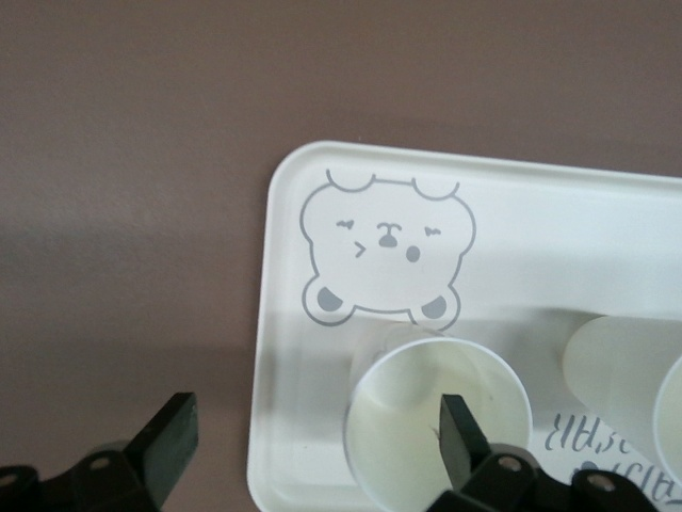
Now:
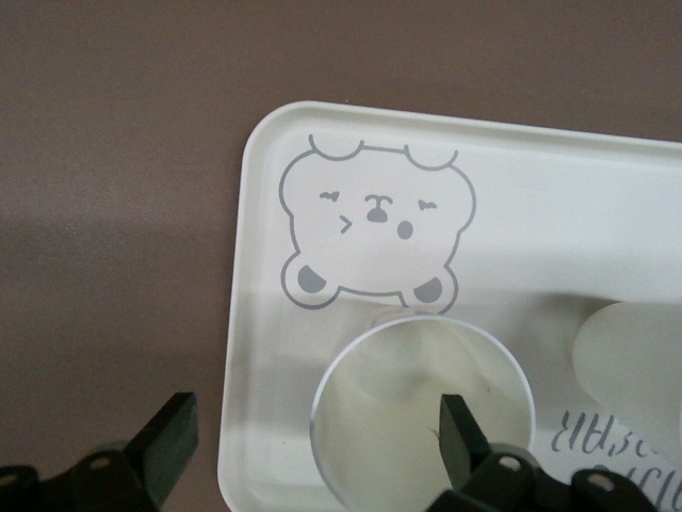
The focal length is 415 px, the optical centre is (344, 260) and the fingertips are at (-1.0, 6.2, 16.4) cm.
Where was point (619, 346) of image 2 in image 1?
[605, 355]
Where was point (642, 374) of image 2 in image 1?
[622, 383]
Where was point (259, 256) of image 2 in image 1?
[282, 279]
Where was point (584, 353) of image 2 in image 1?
[573, 362]
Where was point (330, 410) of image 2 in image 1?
[352, 417]
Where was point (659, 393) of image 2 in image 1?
[636, 399]
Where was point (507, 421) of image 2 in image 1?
[508, 426]
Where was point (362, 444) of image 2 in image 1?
[381, 447]
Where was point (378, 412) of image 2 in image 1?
[391, 417]
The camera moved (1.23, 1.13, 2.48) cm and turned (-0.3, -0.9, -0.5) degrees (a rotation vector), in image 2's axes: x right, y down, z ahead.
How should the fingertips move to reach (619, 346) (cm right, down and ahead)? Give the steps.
Same point in image 1: (605, 355)
Lens distortion: small, but the shift is too small to rely on once the turn is undone
Depth ≈ 18.7 cm
Right of the camera ≈ 12.6 cm
Down from the camera ≈ 3.9 cm
From the fingertips = (right, down, depth) - fingertips = (12.6, 3.9, 18.7) - (-1.0, 6.2, 16.4) = (13.6, -2.3, 2.3) cm
Would closing now pinch that exact spot? no
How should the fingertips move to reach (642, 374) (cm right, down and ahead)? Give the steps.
Same point in image 1: (622, 383)
Lens distortion: small
Without the rotation = (622, 383) rotated by (0.3, 0.9, 0.5) degrees = (630, 384)
Parallax in x = 630 - 642 = -12 px
Pixels from centre = 630 - 344 = 286 px
Depth = (focal length * move right - pixels from centre * move ahead) / parallax = (415 * 1.23 - 286 * 2.48) / (-12) = (510.45 - 709.28) / (-12) = -198.83 / (-12) = 16.6 cm
Right of the camera ≈ 12.1 cm
Down from the camera ≈ 4.6 cm
From the fingertips = (right, down, depth) - fingertips = (12.1, 4.6, 16.6) - (-1.0, 6.2, 16.4) = (13.1, -1.6, 0.2) cm
Would closing now pinch that exact spot? no
